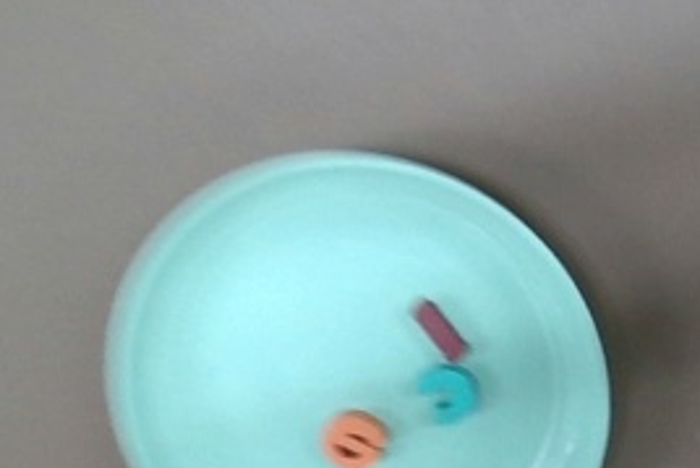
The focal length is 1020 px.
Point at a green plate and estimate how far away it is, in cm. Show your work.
Position in the image: (265, 307)
Opposite edges: (108, 385), (607, 385)
Size in pixels = 607 - 108 = 499 px
Actual size ≈ 19.7 cm
Depth = focal length · actual size / size in pixels = 1020 · 19.7 / 499 = 40.3 cm
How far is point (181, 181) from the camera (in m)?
0.393
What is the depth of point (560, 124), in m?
0.375
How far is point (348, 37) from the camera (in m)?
0.369
